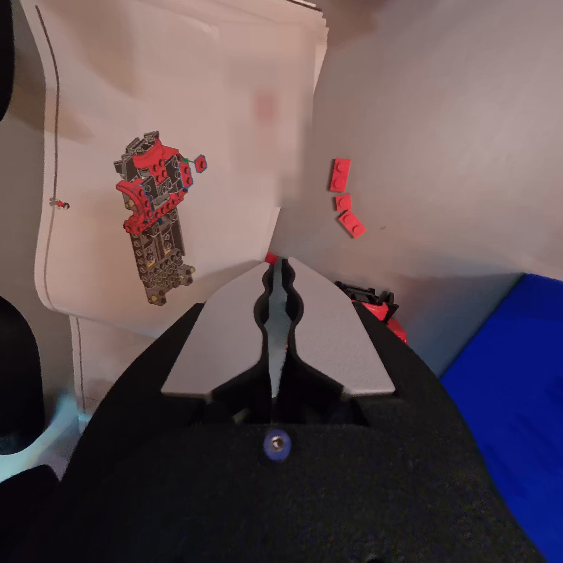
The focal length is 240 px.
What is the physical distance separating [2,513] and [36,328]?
12.5 centimetres

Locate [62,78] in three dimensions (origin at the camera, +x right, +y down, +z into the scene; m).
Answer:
(-0.110, -0.102, 0.118)

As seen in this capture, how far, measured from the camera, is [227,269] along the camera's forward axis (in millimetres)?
144

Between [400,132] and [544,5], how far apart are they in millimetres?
66

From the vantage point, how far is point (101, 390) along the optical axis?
20.2 cm

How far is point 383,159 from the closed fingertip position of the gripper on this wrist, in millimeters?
79

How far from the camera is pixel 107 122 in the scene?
0.401 ft

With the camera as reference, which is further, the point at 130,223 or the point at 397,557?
the point at 130,223

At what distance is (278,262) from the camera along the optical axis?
0.148 metres

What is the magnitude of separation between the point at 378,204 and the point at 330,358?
9.7 centimetres

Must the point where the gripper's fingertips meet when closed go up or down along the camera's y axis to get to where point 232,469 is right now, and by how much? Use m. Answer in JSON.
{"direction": "down", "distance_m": 0.046}

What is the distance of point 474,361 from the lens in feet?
0.480

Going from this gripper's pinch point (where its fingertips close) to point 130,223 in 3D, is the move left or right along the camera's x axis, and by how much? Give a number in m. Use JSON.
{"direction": "left", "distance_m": 0.086}

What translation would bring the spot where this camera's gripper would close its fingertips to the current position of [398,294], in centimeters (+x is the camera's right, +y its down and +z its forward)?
(7.5, 1.8, 0.7)

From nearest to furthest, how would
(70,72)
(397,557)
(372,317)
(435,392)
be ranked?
(397,557) → (435,392) → (372,317) → (70,72)

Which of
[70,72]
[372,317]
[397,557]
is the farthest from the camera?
[70,72]

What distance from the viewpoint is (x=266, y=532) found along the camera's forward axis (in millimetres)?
39

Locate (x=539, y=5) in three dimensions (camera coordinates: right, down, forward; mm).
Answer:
(106, -113, 97)

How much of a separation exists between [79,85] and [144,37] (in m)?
0.042

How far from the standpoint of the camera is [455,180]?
0.406 feet

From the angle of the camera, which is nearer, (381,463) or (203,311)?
(381,463)

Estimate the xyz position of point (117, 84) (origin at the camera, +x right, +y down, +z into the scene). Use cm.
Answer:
(-8.0, -9.7, 11.6)

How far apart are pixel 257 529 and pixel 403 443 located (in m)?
0.032

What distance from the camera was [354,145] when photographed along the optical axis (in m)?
0.122

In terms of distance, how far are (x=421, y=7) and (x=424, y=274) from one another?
12.4 centimetres

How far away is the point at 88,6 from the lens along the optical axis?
0.106 m

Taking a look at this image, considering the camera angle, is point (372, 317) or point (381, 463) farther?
point (372, 317)
